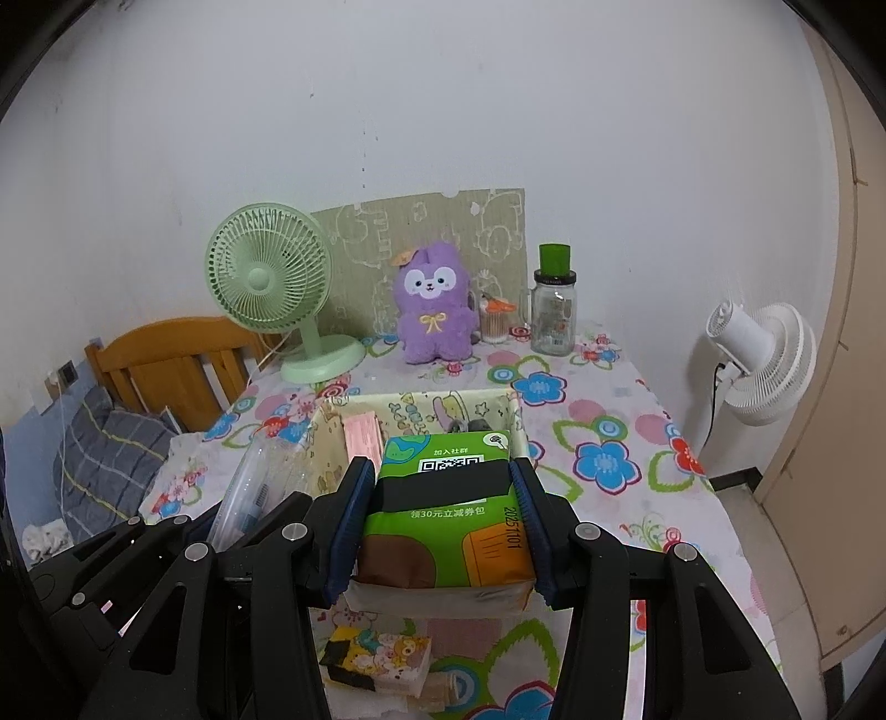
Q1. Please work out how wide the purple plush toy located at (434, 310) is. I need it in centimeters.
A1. Roughly 12.7 cm.

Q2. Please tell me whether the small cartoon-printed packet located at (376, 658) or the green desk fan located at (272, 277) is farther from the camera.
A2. The green desk fan.

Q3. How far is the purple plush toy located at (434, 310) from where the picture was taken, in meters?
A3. Roughly 0.569 m.

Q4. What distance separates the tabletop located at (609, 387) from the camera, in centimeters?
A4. Roughly 47.2 cm.

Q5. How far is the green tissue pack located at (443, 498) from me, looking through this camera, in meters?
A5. Roughly 0.104 m.

